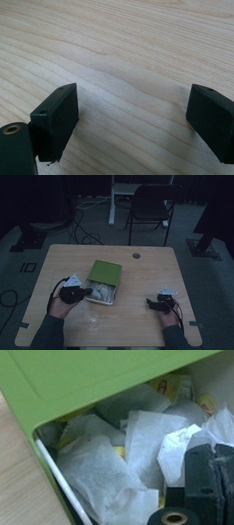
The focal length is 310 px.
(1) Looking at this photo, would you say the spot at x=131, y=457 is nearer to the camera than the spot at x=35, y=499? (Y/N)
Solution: Y
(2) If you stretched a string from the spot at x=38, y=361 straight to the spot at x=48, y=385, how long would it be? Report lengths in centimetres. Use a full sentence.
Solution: A string stretched from the spot at x=38, y=361 to the spot at x=48, y=385 would measure 1.9 centimeters.
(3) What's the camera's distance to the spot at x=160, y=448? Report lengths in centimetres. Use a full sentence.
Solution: In camera coordinates, the spot at x=160, y=448 has a depth of 19.3 centimeters.
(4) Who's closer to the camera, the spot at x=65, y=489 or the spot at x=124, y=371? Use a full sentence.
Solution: Of the spot at x=65, y=489 and the spot at x=124, y=371, nearest the camera position is the spot at x=65, y=489.
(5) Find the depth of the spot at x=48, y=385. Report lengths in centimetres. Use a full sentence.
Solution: The distance between the lens and the spot at x=48, y=385 is 14.4 centimeters.
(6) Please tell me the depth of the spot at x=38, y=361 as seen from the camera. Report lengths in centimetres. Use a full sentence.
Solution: Looking through the camera, the spot at x=38, y=361 is about 15.6 centimeters away.
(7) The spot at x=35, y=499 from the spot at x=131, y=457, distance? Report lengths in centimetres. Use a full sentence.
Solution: The distance of the spot at x=35, y=499 from the spot at x=131, y=457 is about 9.8 centimeters.
